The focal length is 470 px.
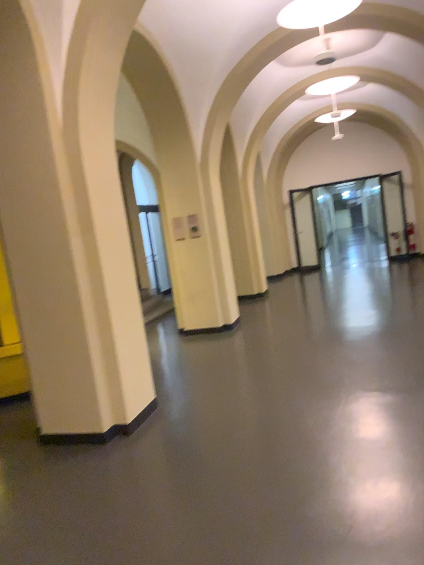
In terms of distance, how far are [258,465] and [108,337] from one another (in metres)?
1.44

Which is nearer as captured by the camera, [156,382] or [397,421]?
[397,421]

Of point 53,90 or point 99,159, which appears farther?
point 99,159

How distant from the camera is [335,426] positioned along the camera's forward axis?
3.19 metres

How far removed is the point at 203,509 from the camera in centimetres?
246

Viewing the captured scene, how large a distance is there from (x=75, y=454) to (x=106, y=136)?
2.36 m

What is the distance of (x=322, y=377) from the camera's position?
13.6ft

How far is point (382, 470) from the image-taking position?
8.49 ft

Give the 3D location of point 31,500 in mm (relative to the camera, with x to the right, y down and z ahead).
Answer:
(-1069, 1335, 2799)

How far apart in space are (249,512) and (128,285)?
6.25 ft

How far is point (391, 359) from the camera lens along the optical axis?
434cm

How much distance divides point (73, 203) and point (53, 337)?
1.02 metres

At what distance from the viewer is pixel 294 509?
2340mm

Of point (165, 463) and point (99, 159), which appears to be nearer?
point (165, 463)

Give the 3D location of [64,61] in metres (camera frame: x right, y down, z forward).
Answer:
(-1.03, -1.50, 3.29)

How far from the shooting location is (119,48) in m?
3.45

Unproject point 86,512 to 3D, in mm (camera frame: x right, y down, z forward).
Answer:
(-687, 1298, 2594)

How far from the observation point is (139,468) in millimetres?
2998

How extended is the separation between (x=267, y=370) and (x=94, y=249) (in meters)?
2.09

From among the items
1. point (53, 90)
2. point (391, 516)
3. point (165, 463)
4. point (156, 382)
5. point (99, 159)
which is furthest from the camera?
point (156, 382)

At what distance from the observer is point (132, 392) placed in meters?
3.73

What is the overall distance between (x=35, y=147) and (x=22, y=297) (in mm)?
1121

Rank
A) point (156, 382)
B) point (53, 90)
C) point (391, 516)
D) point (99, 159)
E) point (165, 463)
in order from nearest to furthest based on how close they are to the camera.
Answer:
point (391, 516)
point (165, 463)
point (53, 90)
point (99, 159)
point (156, 382)
